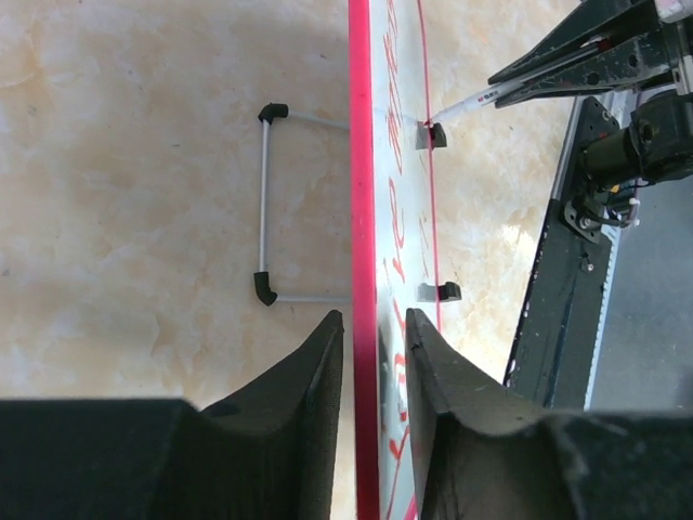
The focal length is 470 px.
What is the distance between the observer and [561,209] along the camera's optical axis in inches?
21.11

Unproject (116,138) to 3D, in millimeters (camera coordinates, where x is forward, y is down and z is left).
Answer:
(320, -81, 153)

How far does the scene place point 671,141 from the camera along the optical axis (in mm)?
451

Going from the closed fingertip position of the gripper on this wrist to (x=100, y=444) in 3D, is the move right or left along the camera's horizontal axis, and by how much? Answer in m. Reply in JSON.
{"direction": "left", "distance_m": 0.027}

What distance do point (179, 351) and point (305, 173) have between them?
0.167 m

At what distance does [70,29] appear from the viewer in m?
0.317

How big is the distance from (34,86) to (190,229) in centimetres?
12.7

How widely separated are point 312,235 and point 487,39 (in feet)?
1.104

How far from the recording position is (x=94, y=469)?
0.109 feet

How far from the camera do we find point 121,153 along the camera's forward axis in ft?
1.049

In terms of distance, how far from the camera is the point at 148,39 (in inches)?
13.41

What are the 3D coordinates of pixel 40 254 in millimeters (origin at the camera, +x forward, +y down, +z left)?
(289, -4, 183)

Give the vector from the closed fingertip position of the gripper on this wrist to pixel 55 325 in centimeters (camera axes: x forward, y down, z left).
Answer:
(13.8, 2.0, 18.2)

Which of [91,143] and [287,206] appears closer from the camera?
[91,143]

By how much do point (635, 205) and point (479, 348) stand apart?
1.153 ft

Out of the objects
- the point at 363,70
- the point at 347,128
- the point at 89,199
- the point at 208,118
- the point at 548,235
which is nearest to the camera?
the point at 363,70

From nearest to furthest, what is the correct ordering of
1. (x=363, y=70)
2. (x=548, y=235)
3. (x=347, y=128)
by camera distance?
(x=363, y=70), (x=347, y=128), (x=548, y=235)

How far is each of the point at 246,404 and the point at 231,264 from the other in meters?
0.275

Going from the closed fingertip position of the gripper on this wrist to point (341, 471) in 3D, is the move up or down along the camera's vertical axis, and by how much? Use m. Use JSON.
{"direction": "down", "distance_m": 0.144}

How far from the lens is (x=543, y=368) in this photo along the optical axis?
1.588 ft

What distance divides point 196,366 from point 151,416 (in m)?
0.304

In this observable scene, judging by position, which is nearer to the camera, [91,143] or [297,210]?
[91,143]

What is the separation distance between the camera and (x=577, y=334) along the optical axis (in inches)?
20.34

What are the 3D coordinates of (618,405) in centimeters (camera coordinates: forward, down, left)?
(53.6, 17.4, -32.5)

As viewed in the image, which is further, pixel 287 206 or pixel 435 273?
pixel 435 273

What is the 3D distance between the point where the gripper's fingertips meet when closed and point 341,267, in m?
0.239

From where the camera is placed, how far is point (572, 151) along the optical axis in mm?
565
